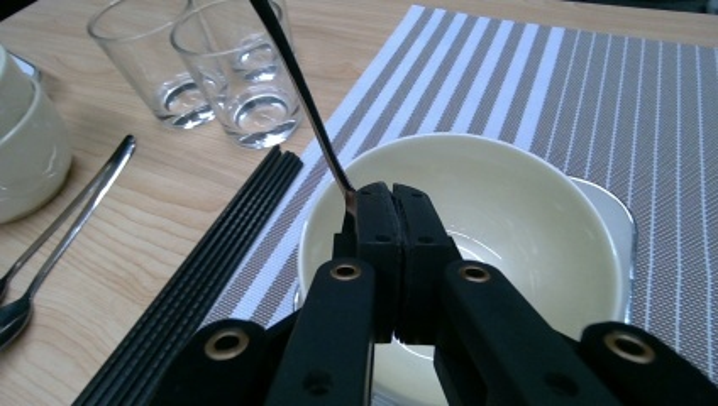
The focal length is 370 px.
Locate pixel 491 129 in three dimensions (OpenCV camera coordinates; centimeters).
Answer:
(9.9, -5.4, 27.1)

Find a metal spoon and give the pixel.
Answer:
(300,82)

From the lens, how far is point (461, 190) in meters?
0.190

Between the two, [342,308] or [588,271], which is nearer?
[342,308]

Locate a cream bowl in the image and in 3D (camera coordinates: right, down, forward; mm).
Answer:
[515,210], at (76, 4, 178)

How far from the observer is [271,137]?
0.927 ft

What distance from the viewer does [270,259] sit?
0.226 m

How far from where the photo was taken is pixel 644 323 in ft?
0.600

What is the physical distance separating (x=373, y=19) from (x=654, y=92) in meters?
0.258

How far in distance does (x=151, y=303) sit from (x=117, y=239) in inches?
2.54

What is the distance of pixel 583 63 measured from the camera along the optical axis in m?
0.305

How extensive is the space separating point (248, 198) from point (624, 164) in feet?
0.828

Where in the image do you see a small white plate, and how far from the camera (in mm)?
(618, 219), 201 mm

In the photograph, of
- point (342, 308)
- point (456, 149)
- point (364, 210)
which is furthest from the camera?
point (456, 149)

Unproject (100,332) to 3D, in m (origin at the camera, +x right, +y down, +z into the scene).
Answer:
(-0.148, 0.075, 0.210)

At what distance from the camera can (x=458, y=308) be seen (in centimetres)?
6.7

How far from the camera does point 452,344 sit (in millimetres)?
73

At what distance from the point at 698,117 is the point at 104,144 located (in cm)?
45.7

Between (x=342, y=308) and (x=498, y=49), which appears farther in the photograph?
(x=498, y=49)

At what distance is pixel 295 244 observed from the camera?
23.1 cm
